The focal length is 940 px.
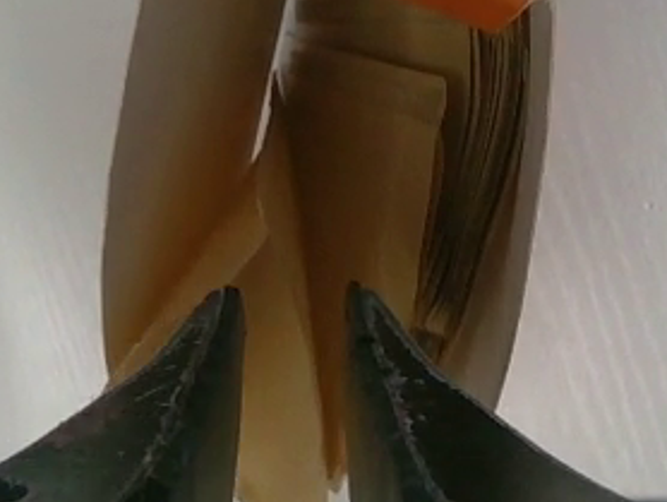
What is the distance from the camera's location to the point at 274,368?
0.568 ft

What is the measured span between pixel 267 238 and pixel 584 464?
0.128m

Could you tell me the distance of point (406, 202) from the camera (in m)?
0.160

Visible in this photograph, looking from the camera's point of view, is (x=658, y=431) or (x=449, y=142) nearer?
(x=449, y=142)

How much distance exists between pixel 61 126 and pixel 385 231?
142mm

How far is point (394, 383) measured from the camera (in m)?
0.105

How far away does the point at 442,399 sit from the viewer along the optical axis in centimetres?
10.1

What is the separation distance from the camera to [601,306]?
247 millimetres

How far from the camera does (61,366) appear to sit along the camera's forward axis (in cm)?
28.9

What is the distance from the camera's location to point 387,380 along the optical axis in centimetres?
10.5

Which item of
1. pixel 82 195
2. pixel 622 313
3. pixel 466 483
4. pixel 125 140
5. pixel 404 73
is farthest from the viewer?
pixel 82 195

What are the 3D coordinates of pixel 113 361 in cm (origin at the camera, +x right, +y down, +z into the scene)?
(-3.7, 1.9, 16.1)

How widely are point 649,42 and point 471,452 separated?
17.2cm

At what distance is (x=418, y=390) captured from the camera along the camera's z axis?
4.03 inches

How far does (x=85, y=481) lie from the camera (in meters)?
0.077

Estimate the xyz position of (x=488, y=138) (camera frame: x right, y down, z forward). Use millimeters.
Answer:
(24, -17, 145)

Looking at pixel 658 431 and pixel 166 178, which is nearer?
pixel 166 178

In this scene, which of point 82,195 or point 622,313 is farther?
point 82,195

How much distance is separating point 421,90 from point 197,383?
0.243 ft

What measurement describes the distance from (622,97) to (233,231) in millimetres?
113

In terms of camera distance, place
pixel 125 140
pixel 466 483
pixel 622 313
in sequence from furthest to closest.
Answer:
pixel 622 313 > pixel 125 140 > pixel 466 483

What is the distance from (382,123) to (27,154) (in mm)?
147

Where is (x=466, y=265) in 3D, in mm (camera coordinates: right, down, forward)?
(21, 2, 151)
